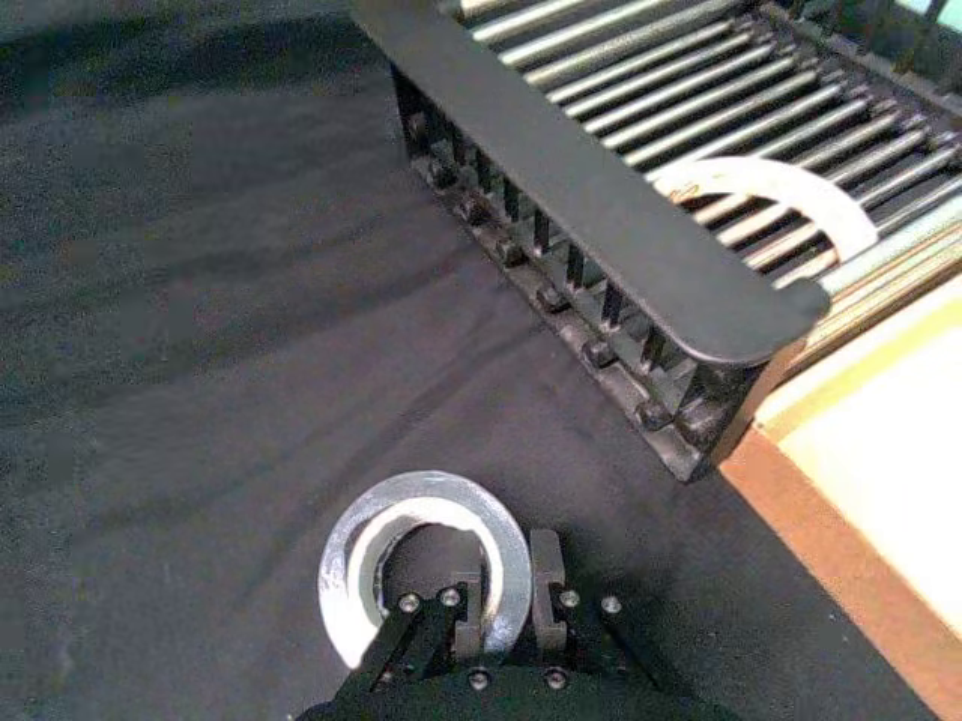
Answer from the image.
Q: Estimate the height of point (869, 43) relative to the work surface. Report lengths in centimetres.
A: 2.3 cm.
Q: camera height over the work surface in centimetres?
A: 19.7 cm.
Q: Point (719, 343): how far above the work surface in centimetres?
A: 8.7 cm.
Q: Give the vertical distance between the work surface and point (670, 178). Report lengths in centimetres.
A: 1.8 cm.
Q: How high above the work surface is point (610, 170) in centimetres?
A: 8.6 cm.
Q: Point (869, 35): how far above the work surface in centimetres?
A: 2.6 cm.
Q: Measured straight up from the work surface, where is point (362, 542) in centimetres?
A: 2.0 cm.
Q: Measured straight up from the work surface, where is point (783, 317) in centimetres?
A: 8.7 cm.
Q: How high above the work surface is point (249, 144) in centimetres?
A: 0.0 cm.
